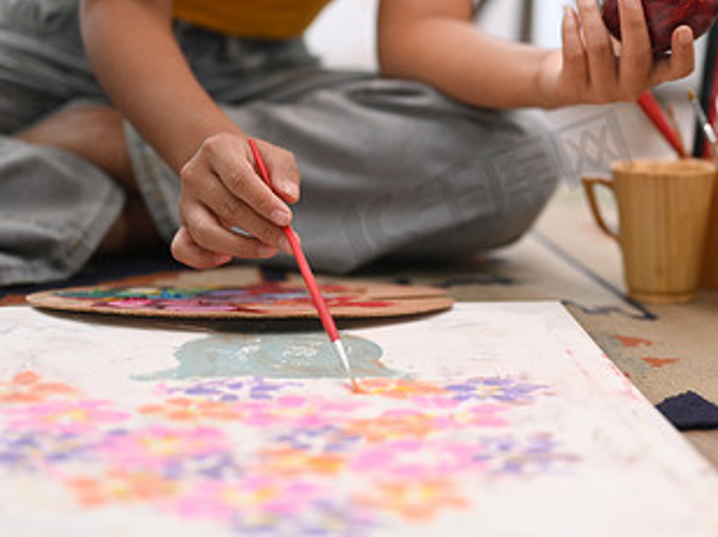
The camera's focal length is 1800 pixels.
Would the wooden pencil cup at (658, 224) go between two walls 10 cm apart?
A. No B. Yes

B. Yes

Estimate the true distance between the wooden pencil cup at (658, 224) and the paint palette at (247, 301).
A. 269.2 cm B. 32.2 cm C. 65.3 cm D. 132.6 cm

B. 32.2 cm

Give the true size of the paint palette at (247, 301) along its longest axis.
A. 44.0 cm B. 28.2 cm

B. 28.2 cm

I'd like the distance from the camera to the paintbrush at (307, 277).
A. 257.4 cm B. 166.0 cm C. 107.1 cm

C. 107.1 cm

